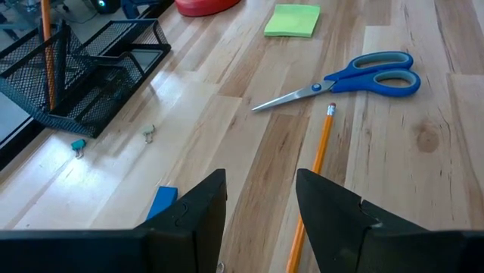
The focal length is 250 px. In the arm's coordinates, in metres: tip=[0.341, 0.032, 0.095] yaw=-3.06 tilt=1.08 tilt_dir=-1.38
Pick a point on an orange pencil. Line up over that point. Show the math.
Orange pencil: at (295, 257)
Where the gripper would land: (284, 253)
Gap right in the picture ≈ 0.008 m
Gap up in the picture ≈ -0.004 m
Picture right, in the arm's axes = (cos(yaw), sin(yaw)) = (cos(-3.06), sin(-3.06)) = (-0.997, -0.082)
Picture up, in the arm's axes = (-sin(yaw), cos(yaw)) = (0.082, -0.997)
Move = gap right × picture right + gap up × picture up = 0.008 × (-0.997, -0.082) + (-0.004) × (0.082, -0.997) = (-0.008, 0.003) m
Target = tip + move = (0.341, 0.032) + (-0.008, 0.003) = (0.333, 0.035) m
Length of the move = √((-0.008)² + 0.003²) = 0.009 m
Lined up before moving (within 0.02 m)? 0.009 < 0.02, so yes
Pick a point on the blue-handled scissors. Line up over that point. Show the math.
Blue-handled scissors: at (357, 78)
Where the gripper would land: (284, 253)
Gap right in the picture ≈ 0.103 m
Gap up in the picture ≈ 0.178 m
Picture right, in the arm's axes = (cos(yaw), sin(yaw)) = (cos(-3.06), sin(-3.06)) = (-0.997, -0.082)
Picture up, in the arm's axes = (-sin(yaw), cos(yaw)) = (0.082, -0.997)
Move = gap right × picture right + gap up × picture up = 0.103 × (-0.997, -0.082) + 0.178 × (0.082, -0.997) = (-0.088, -0.186) m
Target = tip + move = (0.341, 0.032) + (-0.088, -0.186) = (0.253, -0.154) m
Length of the move = √((-0.088)² + (-0.186)²) = 0.206 m
Lined up before moving (within 0.02 m)? 0.206 ≥ 0.02, so no
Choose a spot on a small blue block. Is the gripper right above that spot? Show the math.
Small blue block: at (167, 193)
Where the gripper would land: (284, 253)
Gap right in the picture ≈ -0.108 m
Gap up in the picture ≈ 0.060 m
Picture right, in the arm's axes = (cos(yaw), sin(yaw)) = (cos(-3.06), sin(-3.06)) = (-0.997, -0.082)
Picture up, in the arm's axes = (-sin(yaw), cos(yaw)) = (0.082, -0.997)
Move = gap right × picture right + gap up × picture up = -0.108 × (-0.997, -0.082) + 0.060 × (0.082, -0.997) = (0.113, -0.051) m
Target = tip + move = (0.341, 0.032) + (0.113, -0.051) = (0.454, -0.019) m
Length of the move = √(0.113² + (-0.051)²) = 0.124 m
Lined up (within 0.02 m)? 0.124 ≥ 0.02, so no
